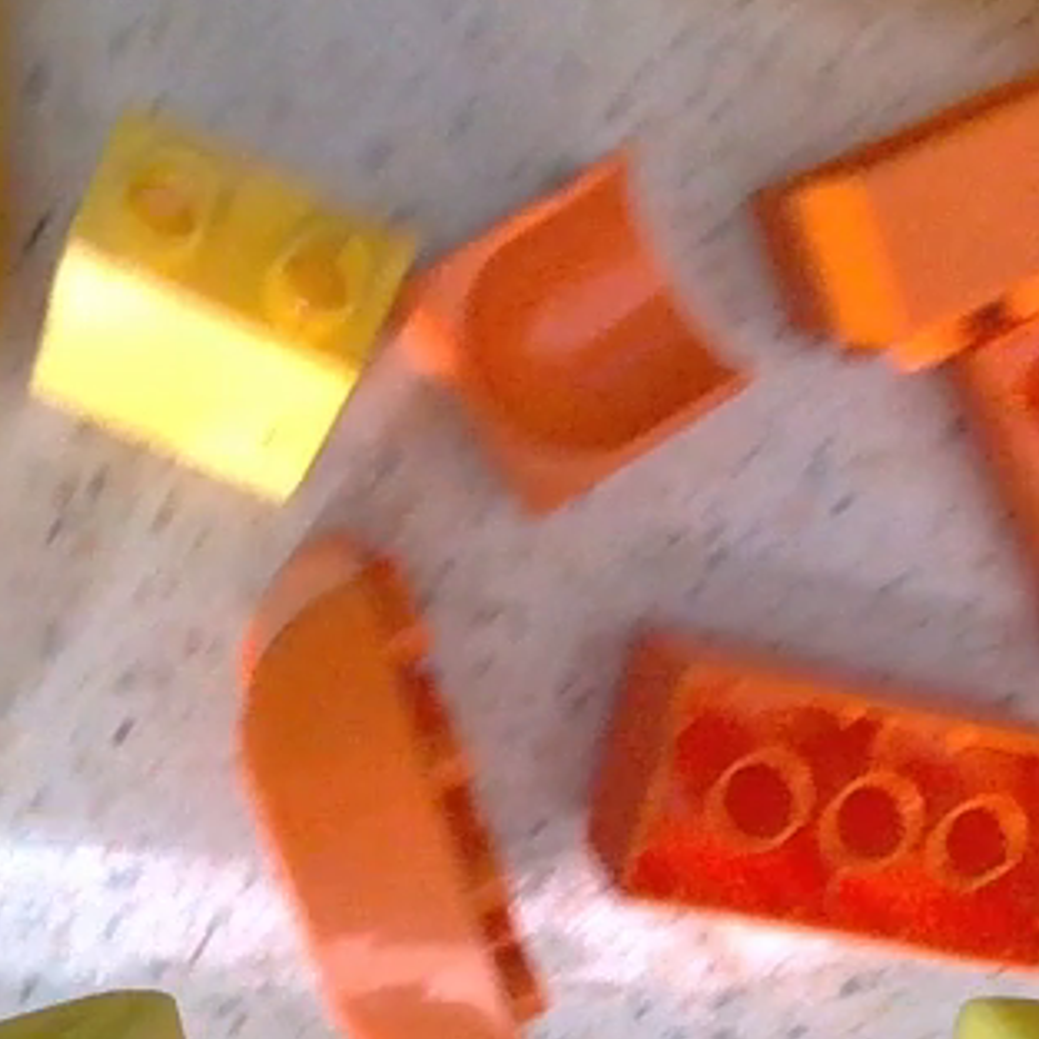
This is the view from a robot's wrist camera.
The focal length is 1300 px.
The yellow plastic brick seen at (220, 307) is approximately 30 mm in width.
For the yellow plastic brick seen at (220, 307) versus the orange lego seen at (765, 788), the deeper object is the orange lego.
